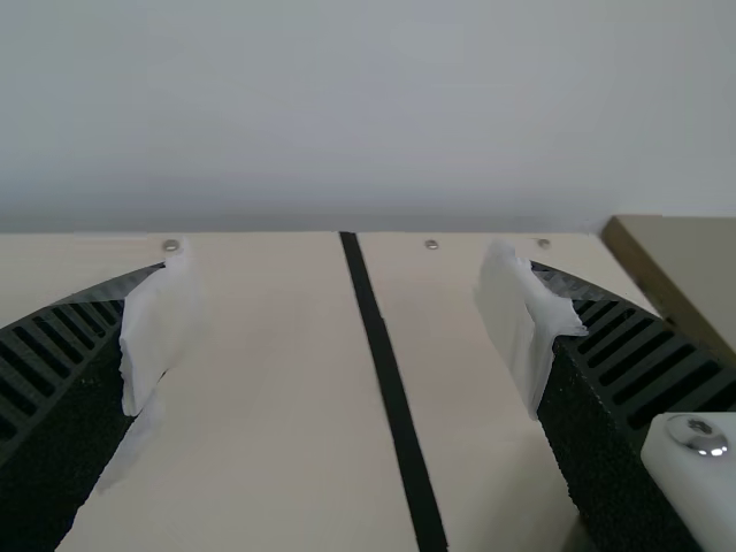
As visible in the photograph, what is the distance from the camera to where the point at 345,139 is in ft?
1.470

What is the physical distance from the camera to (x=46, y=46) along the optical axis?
338 millimetres

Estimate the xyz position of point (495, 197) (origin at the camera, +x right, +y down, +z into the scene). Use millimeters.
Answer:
(151, -94, 542)

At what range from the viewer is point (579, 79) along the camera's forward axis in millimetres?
452

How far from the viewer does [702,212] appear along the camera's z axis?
0.637m

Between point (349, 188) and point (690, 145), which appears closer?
point (349, 188)

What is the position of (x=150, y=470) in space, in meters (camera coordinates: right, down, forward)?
(-0.135, 0.120, 0.276)

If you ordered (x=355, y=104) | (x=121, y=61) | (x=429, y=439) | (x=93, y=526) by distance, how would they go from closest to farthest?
1. (x=93, y=526)
2. (x=429, y=439)
3. (x=121, y=61)
4. (x=355, y=104)

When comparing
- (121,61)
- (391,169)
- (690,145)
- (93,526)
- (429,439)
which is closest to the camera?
(93,526)

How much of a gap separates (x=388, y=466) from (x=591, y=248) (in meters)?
0.368

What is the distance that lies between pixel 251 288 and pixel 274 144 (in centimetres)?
14.5

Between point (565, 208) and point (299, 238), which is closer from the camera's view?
point (299, 238)

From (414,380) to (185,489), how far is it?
0.177 metres

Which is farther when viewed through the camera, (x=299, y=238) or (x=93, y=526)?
(x=299, y=238)

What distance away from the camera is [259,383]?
330 millimetres

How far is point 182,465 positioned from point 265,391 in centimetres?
7.1

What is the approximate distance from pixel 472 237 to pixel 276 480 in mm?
325

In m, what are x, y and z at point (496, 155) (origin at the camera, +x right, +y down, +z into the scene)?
(0.141, -0.133, 0.500)

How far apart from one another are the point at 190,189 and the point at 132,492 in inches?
11.09

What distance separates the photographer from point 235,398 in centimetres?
31.9

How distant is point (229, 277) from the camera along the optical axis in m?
0.394

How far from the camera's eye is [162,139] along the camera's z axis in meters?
0.406

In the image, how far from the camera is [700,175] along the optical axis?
22.99 inches
